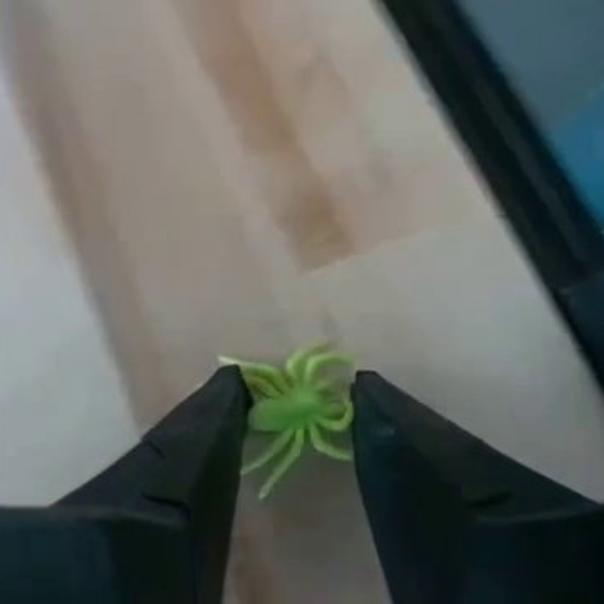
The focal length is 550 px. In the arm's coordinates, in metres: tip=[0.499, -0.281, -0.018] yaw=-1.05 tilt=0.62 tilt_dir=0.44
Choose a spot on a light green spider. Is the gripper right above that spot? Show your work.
Light green spider: at (301, 408)
Going straight down, the gripper lands at: (300, 401)
Offset right in the image ≈ -0.001 m
Offset up in the image ≈ -0.002 m
Image right, in the arm's axes = (cos(yaw), sin(yaw)) = (cos(-1.05), sin(-1.05)) = (0.498, -0.867)
Image up, in the arm's axes = (-sin(yaw), cos(yaw)) = (0.867, 0.498)
Move = offset right × image right + offset up × image up = -0.001 × (0.498, -0.867) + (-0.002) × (0.867, 0.498) = (-0.002, 0.000) m
Target = tip + move = (0.499, -0.281) + (-0.002, 0.000) = (0.497, -0.281) m
Length of the move = √((-0.002)² + 0.000²) = 0.002 m
Lined up (within 0.02 m)? 0.002 < 0.02, so yes
